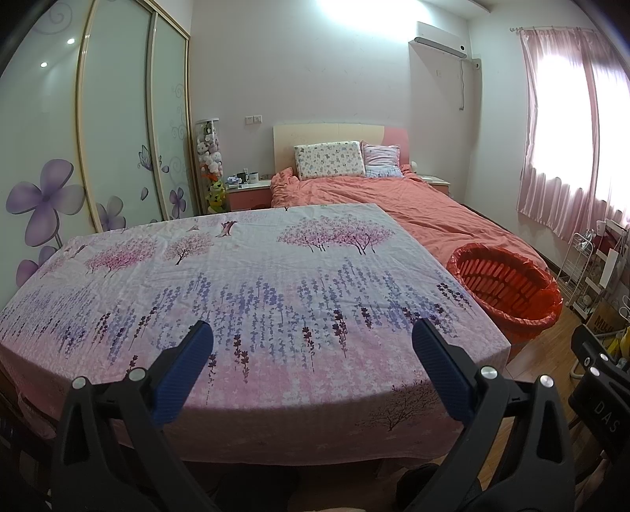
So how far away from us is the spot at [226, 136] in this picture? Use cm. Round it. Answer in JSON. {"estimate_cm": 216}
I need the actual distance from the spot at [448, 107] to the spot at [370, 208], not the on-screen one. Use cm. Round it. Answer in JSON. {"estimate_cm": 282}
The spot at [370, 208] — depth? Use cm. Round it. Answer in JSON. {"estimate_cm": 69}
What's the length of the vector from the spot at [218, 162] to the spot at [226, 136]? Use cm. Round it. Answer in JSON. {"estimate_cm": 31}
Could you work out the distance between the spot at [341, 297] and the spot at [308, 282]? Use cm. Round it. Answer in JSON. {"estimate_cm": 6}
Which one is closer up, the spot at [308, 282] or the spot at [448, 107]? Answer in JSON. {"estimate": "spot at [308, 282]"}
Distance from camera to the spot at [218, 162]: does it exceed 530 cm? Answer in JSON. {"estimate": false}
